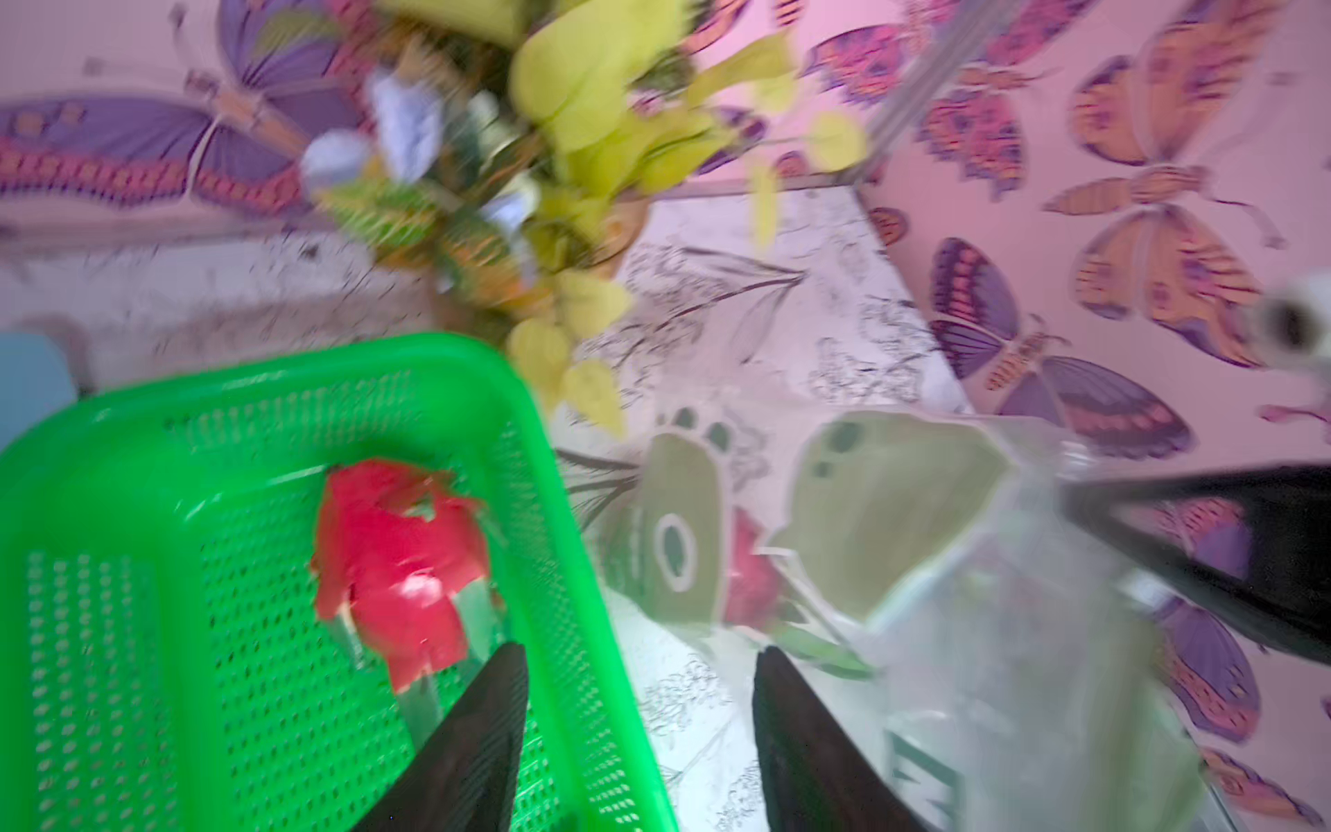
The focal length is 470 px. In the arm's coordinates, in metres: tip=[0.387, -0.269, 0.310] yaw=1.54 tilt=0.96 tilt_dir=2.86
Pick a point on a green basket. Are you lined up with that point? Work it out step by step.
Green basket: pixel (432, 352)
Spot straight below the gripper: (513, 656)
Offset right in the picture: about -0.079 m
Offset up in the picture: about 0.168 m
Picture right, in the arm's axes = (cos(yaw), sin(yaw)) = (cos(1.54), sin(1.54)) = (0.031, 1.000)
Picture up, in the arm's axes = (-sin(yaw), cos(yaw)) = (-1.000, 0.031)
Move = offset right * picture right + offset up * picture up = -0.079 * (0.031, 1.000) + 0.168 * (-1.000, 0.031) = (-0.170, -0.074) m
Goal = tip + move = (0.387, -0.269) + (-0.170, -0.074) = (0.217, -0.343) m
Length of the move = sqrt((-0.170)^2 + (-0.074)^2) = 0.185 m
Lined up (within 0.02 m)? 0.185 >= 0.02, so no
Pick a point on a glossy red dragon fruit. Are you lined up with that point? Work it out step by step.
Glossy red dragon fruit: pixel (403, 569)
Spot straight below the gripper: (513, 656)
Offset right in the picture: about -0.072 m
Offset up in the picture: about 0.042 m
Picture right, in the arm's axes = (cos(yaw), sin(yaw)) = (cos(1.54), sin(1.54)) = (0.031, 1.000)
Picture up, in the arm's axes = (-sin(yaw), cos(yaw)) = (-1.000, 0.031)
Move = offset right * picture right + offset up * picture up = -0.072 * (0.031, 1.000) + 0.042 * (-1.000, 0.031) = (-0.044, -0.071) m
Goal = tip + move = (0.387, -0.269) + (-0.044, -0.071) = (0.343, -0.340) m
Length of the move = sqrt((-0.044)^2 + (-0.071)^2) = 0.084 m
Lined up (within 0.02 m)? 0.084 >= 0.02, so no
